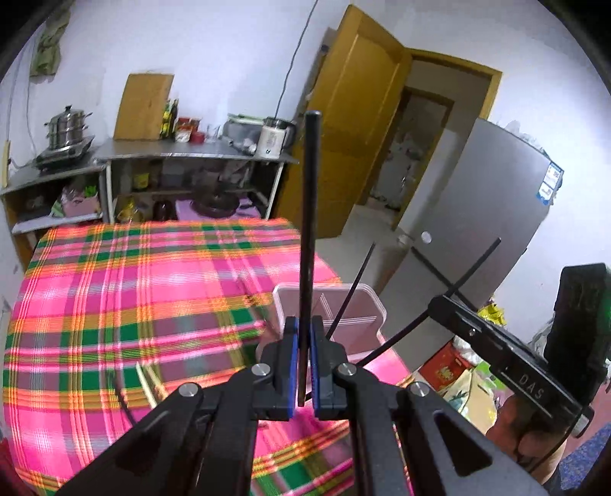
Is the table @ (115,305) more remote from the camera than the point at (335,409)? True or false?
true
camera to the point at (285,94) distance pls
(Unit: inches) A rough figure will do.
56 in
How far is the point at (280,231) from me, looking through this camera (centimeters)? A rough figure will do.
67 cm
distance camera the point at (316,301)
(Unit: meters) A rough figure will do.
0.32 m
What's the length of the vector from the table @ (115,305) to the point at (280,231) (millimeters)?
477 mm
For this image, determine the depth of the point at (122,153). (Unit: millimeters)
794 mm
